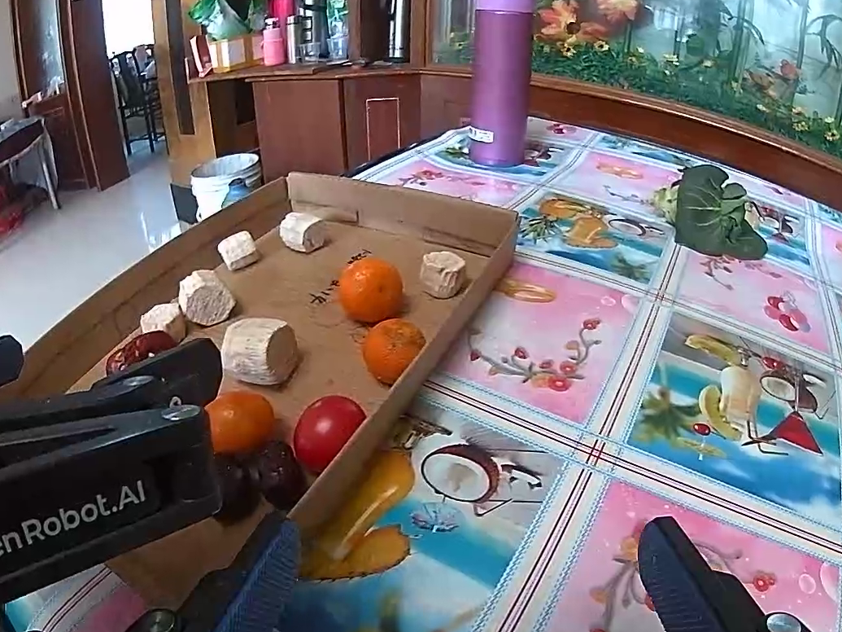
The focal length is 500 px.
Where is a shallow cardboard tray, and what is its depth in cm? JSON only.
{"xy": [468, 295], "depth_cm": 25.2}
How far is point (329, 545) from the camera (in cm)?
18.0
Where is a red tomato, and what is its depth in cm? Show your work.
Location: (327, 431)
Edge pixels: (297, 462), (347, 398)
Span in pixels = √((347 − 297)² + (462 − 398)²) = 81 px
True span ≈ 3.3 cm
Depth = focal length × true span / span in pixels = 500 × 3.3 / 81 = 20.4 cm
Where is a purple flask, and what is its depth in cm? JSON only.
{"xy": [500, 67], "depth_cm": 43.4}
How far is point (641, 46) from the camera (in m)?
1.064
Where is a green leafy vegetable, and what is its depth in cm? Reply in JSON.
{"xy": [716, 213], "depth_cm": 37.5}
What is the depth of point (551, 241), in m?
0.369
